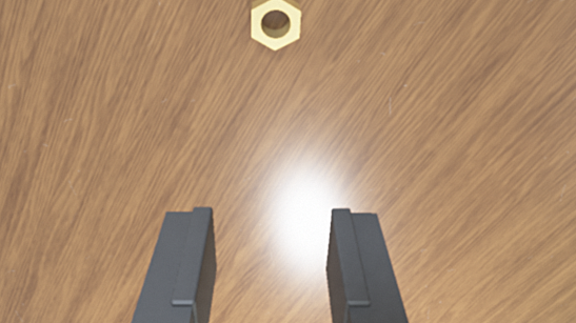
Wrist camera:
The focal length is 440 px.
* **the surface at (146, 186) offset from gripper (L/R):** 11 centimetres left.
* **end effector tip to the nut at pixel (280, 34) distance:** 20 centimetres.
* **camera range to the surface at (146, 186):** 38 centimetres.
